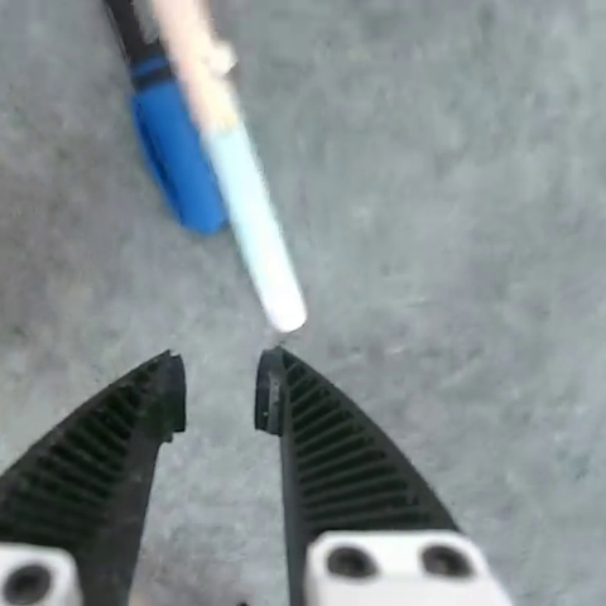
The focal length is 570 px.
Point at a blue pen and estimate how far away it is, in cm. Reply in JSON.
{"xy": [177, 160], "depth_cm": 14.8}
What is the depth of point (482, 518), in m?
0.205
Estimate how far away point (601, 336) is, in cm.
18.1
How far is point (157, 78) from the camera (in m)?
0.142
